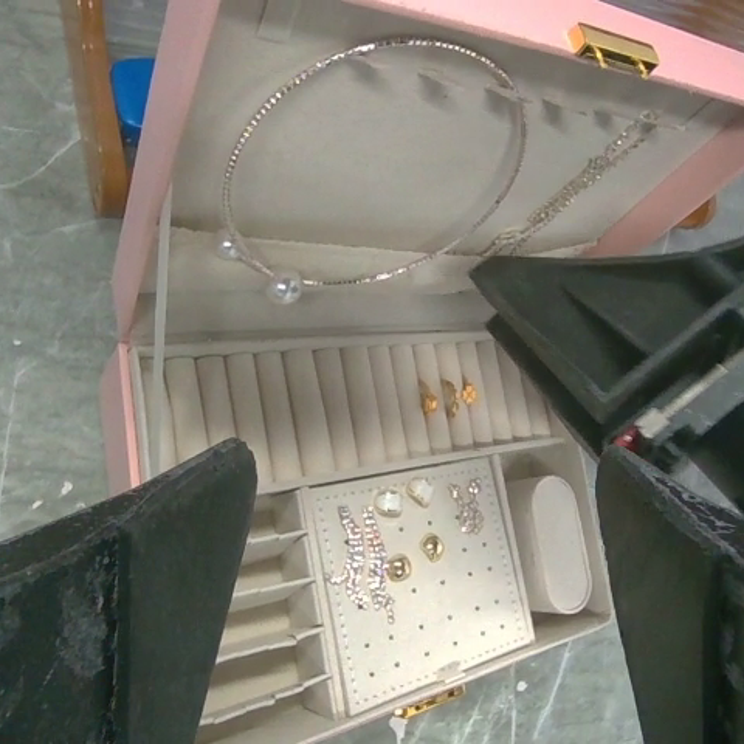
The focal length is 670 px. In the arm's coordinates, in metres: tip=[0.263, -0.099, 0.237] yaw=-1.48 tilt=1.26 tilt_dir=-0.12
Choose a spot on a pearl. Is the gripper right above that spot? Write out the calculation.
Pearl: at (285, 285)
Spot straight below the gripper: (178, 524)
Gap right in the image ~ 0.004 m
Gap up in the image ~ 0.087 m
Image right, in the arm's axes = (cos(yaw), sin(yaw)) = (cos(-1.48), sin(-1.48)) = (0.091, -0.996)
Image up, in the arm's axes = (-sin(yaw), cos(yaw)) = (0.996, 0.091)
Move = gap right * image right + gap up * image up = 0.004 * (0.091, -0.996) + 0.087 * (0.996, 0.091) = (0.087, 0.004) m
New position = tip + move = (0.263, -0.099) + (0.087, 0.004) = (0.350, -0.095) m
Length of the move = sqrt(0.087**2 + 0.004**2) = 0.087 m
Lined up (within 0.02 m)? 0.087 >= 0.02, so no
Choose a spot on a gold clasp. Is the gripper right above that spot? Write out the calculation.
Gold clasp: at (619, 53)
Spot straight below the gripper: (178, 524)
Gap right in the image ~ 0.047 m
Gap up in the image ~ 0.117 m
Image right, in the arm's axes = (cos(yaw), sin(yaw)) = (cos(-1.48), sin(-1.48)) = (0.091, -0.996)
Image up, in the arm's axes = (-sin(yaw), cos(yaw)) = (0.996, 0.091)
Move = gap right * image right + gap up * image up = 0.047 * (0.091, -0.996) + 0.117 * (0.996, 0.091) = (0.121, -0.036) m
New position = tip + move = (0.263, -0.099) + (0.121, -0.036) = (0.384, -0.135) m
Length of the move = sqrt(0.121**2 + (-0.036)**2) = 0.126 m
Lined up (within 0.02 m)? 0.126 >= 0.02, so no
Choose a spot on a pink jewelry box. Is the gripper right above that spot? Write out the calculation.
Pink jewelry box: at (368, 177)
Spot straight below the gripper: (178, 524)
Gap right in the image ~ 0.013 m
Gap up in the image ~ 0.113 m
Image right, in the arm's axes = (cos(yaw), sin(yaw)) = (cos(-1.48), sin(-1.48)) = (0.091, -0.996)
Image up, in the arm's axes = (-sin(yaw), cos(yaw)) = (0.996, 0.091)
Move = gap right * image right + gap up * image up = 0.013 * (0.091, -0.996) + 0.113 * (0.996, 0.091) = (0.114, -0.003) m
New position = tip + move = (0.263, -0.099) + (0.114, -0.003) = (0.377, -0.102) m
Length of the move = sqrt(0.114**2 + (-0.003)**2) = 0.114 m
Lined up (within 0.02 m)? 0.114 >= 0.02, so no
